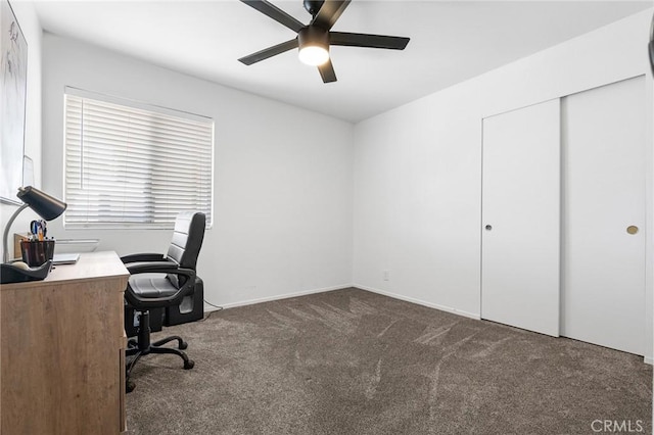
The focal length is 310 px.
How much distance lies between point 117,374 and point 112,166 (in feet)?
7.23

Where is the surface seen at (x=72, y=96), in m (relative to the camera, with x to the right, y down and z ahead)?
(-2.23, -1.06, 2.68)

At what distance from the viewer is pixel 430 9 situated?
2.20 m

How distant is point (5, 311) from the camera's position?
1.12 metres

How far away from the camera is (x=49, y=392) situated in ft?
3.95

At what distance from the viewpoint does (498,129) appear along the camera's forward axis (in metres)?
3.11

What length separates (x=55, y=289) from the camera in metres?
1.22

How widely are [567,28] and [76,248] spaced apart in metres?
4.45

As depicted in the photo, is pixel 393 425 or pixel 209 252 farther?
pixel 209 252

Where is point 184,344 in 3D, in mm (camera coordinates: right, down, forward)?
(-1098, 980, 2361)

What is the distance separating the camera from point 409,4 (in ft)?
7.07

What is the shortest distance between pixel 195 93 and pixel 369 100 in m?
2.05

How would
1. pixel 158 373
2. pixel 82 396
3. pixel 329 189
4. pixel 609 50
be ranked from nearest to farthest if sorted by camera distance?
pixel 82 396 < pixel 158 373 < pixel 609 50 < pixel 329 189

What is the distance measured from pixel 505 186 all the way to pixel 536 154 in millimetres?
386

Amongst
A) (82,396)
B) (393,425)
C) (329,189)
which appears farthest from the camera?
(329,189)

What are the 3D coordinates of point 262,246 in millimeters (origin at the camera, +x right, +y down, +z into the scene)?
(-812, 364, 3836)

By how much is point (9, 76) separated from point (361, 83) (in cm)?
284

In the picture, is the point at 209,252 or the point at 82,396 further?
the point at 209,252

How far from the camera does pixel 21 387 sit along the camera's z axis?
1.15 meters

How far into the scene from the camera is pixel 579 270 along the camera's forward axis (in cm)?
259

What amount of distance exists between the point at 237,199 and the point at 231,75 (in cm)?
135

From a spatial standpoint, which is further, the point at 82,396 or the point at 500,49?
the point at 500,49

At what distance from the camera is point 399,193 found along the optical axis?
13.5 feet
